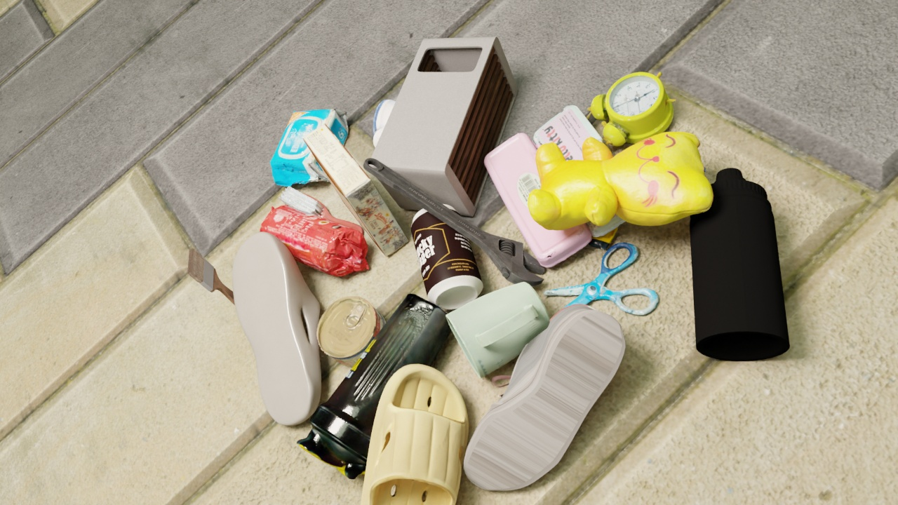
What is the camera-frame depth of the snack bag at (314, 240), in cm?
92.6
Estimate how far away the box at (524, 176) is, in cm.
83.3
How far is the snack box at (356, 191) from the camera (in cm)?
89.4
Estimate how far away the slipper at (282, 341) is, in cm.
88.1
